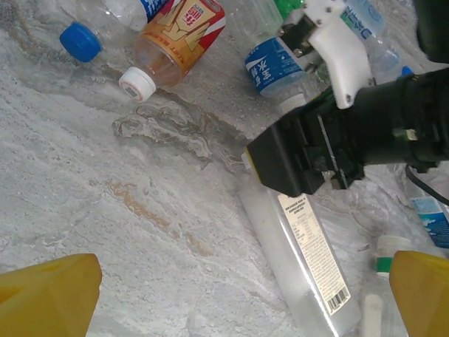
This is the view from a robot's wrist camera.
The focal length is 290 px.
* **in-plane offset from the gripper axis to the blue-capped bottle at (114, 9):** left 119 mm, then up 82 mm
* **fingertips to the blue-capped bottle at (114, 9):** 268 mm
